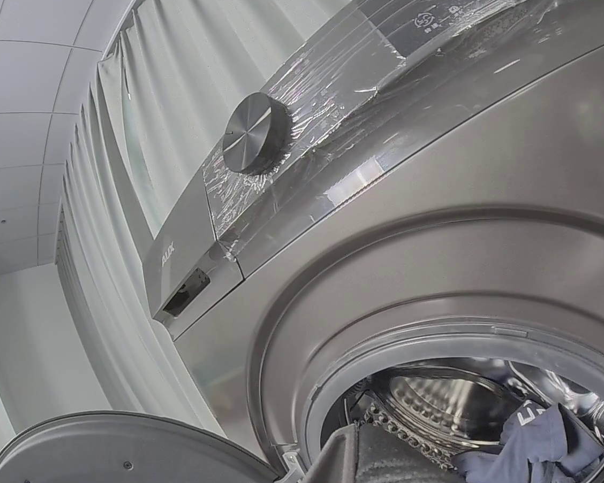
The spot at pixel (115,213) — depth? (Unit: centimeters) About 138.1 cm.
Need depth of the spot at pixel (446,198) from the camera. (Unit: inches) 5.4 in or so.
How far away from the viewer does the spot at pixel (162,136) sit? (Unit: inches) 50.4 in, roughly.
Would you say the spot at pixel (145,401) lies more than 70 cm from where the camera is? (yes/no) Yes.
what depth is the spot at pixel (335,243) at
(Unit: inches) Somewhere near 7.1 in.
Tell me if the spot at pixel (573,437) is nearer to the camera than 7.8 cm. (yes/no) No.
